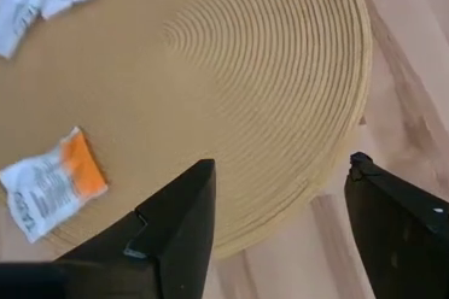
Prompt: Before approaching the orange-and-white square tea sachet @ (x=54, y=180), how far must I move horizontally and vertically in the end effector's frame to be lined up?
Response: The in-plane displacement from the gripper axis to the orange-and-white square tea sachet @ (x=54, y=180) amounts to 16.8 cm left and 10.6 cm down.

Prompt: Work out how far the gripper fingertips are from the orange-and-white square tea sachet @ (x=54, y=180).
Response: Straight-line range from the fingertips to the orange-and-white square tea sachet @ (x=54, y=180): 26.8 cm.

